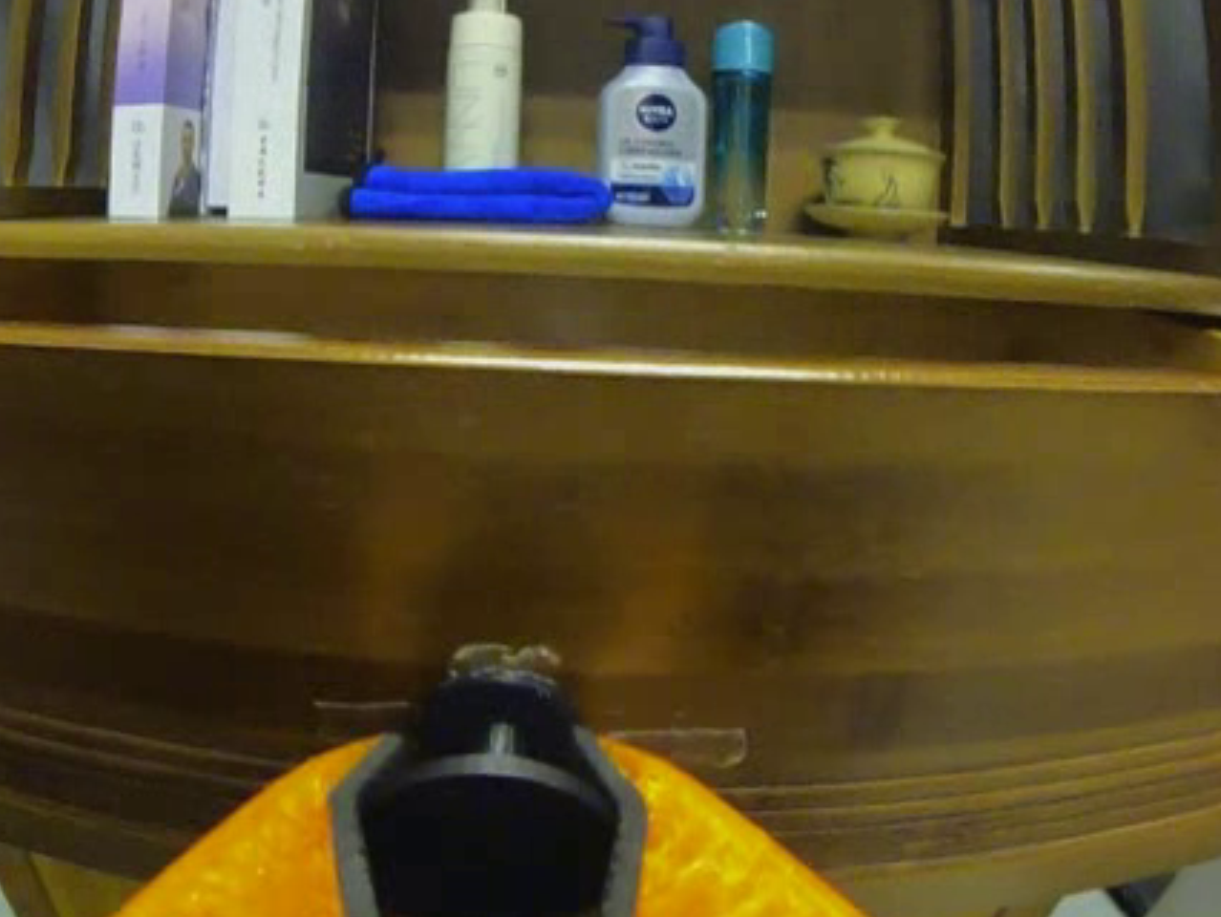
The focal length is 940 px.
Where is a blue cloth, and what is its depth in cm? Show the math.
Pixel: (494, 190)
Endpoints: (354, 191), (609, 199)
Apparent size = √((609 − 354)² + (199 − 191)²) = 255 px
Actual size ≈ 13.2 cm
Distance from the camera = focal length × actual size / apparent size = 940 × 13.2 / 255 = 48.7 cm
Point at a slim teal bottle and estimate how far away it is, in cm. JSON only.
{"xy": [735, 176], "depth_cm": 53.4}
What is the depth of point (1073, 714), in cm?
15.3
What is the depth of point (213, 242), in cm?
30.4
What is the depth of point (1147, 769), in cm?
15.5
